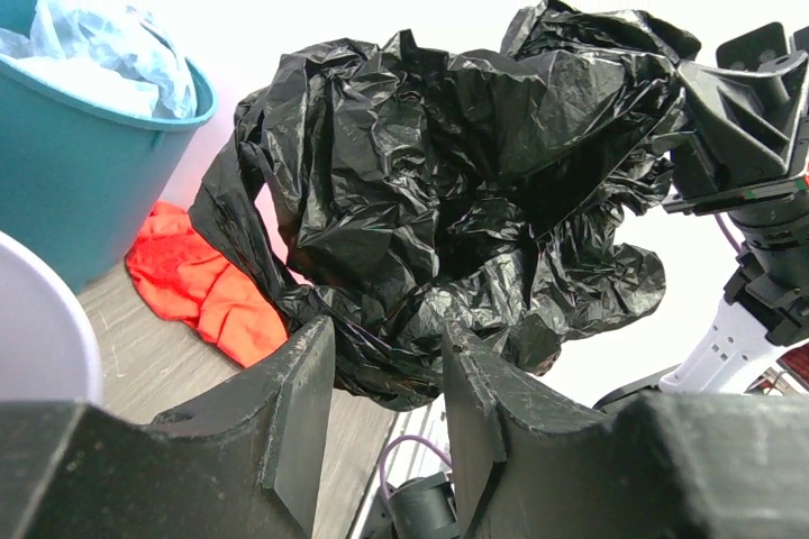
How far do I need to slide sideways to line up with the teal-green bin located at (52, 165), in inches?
left: 12.1
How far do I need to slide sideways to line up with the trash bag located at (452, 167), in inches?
right: 1.0
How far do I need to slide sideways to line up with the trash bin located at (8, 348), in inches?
left: 8.9
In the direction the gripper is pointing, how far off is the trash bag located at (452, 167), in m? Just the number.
0.080
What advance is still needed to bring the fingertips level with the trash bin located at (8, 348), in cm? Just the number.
6.6
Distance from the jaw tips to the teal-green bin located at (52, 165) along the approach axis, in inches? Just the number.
10.7
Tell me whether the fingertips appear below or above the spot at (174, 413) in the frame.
above
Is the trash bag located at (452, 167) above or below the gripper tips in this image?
above
